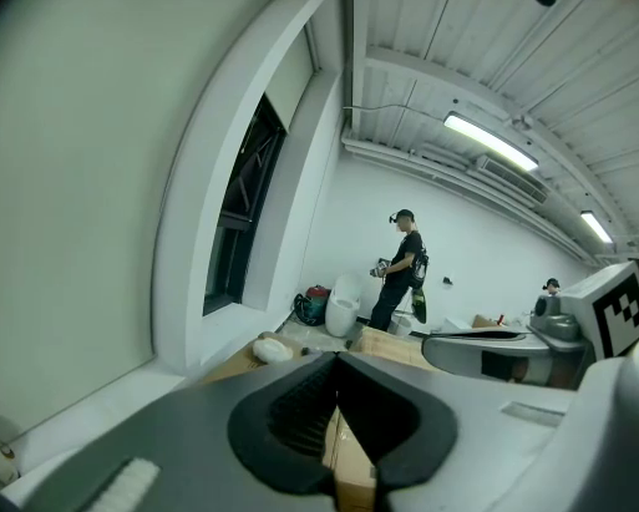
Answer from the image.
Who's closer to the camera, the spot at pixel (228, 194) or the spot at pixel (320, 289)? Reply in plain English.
Comparing how far the spot at pixel (228, 194) and the spot at pixel (320, 289) are from the camera, the nearer is the spot at pixel (228, 194).

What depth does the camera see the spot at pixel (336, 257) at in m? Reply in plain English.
Along the camera's viewing axis, the spot at pixel (336, 257) is 2.84 meters out.

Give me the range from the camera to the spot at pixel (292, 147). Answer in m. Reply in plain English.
Looking through the camera, the spot at pixel (292, 147) is about 1.39 meters away.

